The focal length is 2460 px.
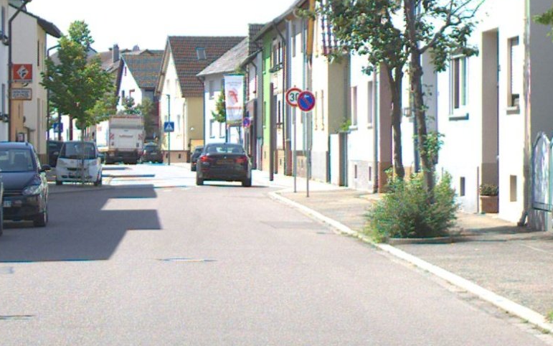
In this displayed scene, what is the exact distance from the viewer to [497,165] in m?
48.7

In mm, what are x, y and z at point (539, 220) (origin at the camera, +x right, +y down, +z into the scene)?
(4479, 806, 42110)

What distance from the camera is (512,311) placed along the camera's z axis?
23.3 m

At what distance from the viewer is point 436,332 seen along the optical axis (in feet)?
67.3

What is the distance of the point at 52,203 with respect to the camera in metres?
45.2

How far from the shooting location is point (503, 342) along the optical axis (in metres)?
19.7

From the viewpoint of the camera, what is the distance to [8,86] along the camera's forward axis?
7722cm

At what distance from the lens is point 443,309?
920 inches

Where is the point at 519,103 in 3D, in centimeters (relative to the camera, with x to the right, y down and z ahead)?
(471, -134, 4802)

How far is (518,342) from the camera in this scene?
64.6 feet

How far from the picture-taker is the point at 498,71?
4861cm
